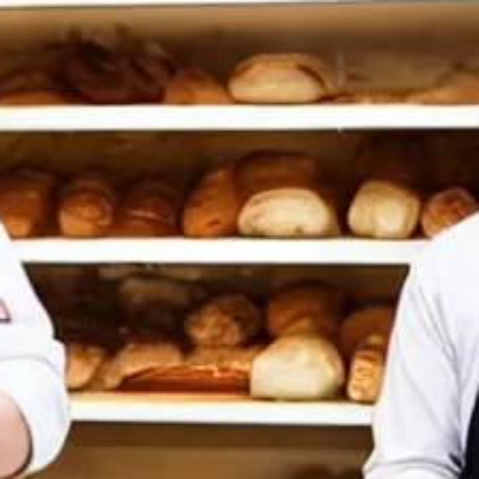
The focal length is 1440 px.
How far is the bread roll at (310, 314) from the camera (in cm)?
257.0
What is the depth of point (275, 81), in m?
2.391
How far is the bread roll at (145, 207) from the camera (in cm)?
251.8
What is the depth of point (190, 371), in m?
2.523
